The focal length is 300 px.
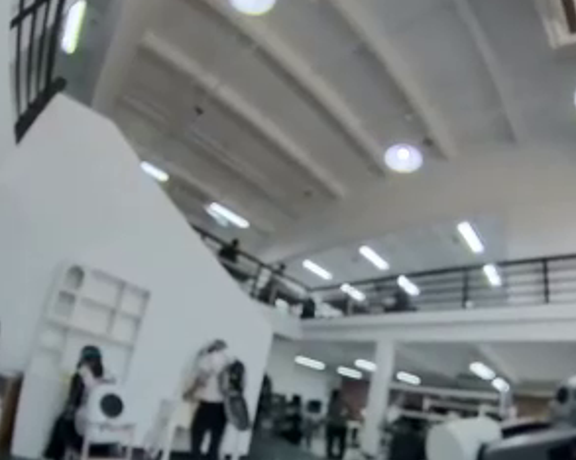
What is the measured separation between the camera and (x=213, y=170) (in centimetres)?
807.8

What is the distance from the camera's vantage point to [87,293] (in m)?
2.822

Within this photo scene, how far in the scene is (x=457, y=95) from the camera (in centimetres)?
466.4

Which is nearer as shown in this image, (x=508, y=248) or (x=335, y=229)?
(x=508, y=248)

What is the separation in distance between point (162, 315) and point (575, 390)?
365.4cm

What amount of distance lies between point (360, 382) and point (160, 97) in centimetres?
882.0

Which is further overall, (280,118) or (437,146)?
(280,118)

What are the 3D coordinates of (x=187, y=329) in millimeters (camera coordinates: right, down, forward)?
(-1242, 1139, 3428)

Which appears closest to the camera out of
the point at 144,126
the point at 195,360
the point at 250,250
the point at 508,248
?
the point at 195,360

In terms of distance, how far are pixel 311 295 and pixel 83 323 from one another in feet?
19.493

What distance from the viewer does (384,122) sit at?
18.979ft

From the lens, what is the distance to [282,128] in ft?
21.916

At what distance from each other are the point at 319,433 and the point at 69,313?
277.12 inches

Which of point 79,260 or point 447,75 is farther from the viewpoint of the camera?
point 447,75

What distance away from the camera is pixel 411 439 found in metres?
1.961

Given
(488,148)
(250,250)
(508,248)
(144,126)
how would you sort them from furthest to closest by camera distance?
(250,250) → (144,126) → (488,148) → (508,248)

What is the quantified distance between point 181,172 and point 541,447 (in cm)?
861.4

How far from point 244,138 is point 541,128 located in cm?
593.3

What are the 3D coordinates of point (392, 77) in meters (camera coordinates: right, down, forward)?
(1.678, -2.724, 4.963)

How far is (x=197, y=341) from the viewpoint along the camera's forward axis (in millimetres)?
3461

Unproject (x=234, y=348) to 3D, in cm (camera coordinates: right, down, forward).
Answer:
(-75.4, 155.3, 377.3)

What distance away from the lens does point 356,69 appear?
508.4 centimetres

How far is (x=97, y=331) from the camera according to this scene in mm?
2772
